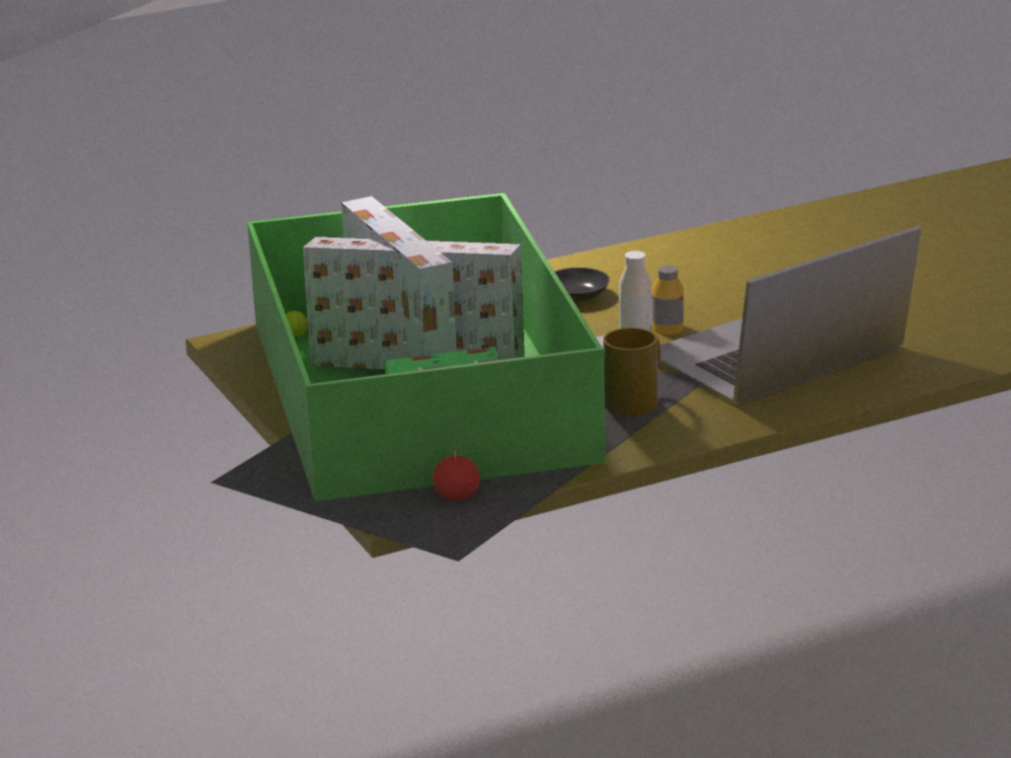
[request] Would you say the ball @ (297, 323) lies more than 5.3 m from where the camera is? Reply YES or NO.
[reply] NO.
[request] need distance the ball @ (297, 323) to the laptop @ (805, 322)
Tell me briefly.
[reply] Approximately 0.78 m.
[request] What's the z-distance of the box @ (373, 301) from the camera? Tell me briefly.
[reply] Roughly 3.60 m from the viewpoint.
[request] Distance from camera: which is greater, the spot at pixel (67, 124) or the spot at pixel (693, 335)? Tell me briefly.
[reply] My answer is the spot at pixel (67, 124).
